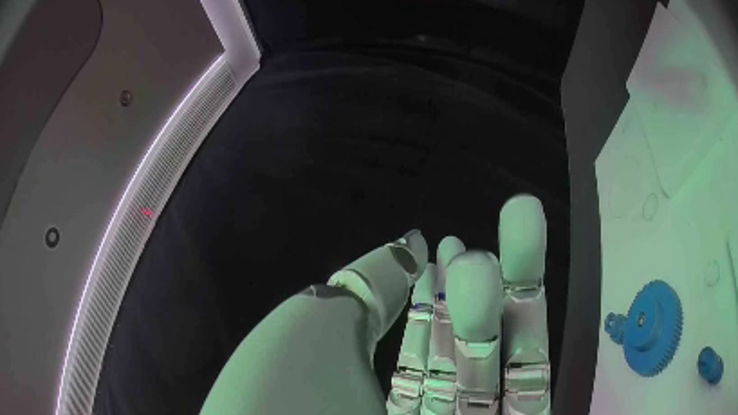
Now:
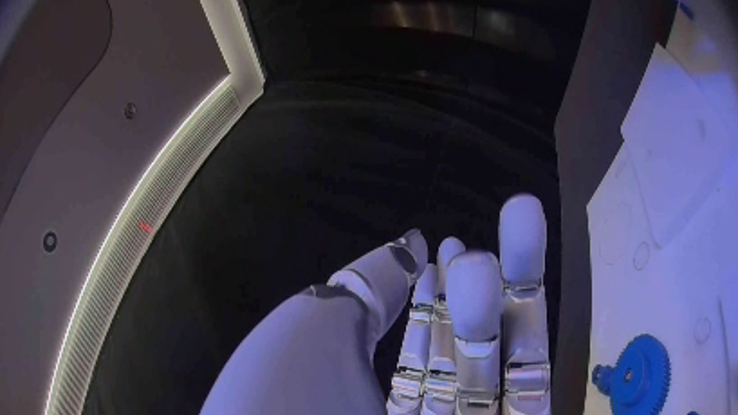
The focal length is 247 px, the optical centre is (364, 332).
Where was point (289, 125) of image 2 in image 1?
[288, 97]
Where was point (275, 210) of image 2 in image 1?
[278, 182]
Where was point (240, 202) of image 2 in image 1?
[242, 178]
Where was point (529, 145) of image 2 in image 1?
[534, 108]
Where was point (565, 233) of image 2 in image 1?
[573, 191]
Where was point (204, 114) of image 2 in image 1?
[201, 94]
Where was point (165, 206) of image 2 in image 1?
[166, 189]
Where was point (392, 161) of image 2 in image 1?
[395, 126]
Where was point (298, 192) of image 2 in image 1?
[301, 162]
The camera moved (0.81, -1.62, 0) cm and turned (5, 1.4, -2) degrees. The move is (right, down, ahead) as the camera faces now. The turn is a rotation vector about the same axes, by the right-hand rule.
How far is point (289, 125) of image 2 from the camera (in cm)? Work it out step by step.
Match in image 1: (288, 97)
Lens distortion: too large to triangulate
Estimated depth ≈ 98.7 cm
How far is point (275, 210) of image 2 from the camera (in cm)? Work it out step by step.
Match in image 1: (278, 182)
Lens distortion: too large to triangulate
Estimated depth ≈ 83.8 cm
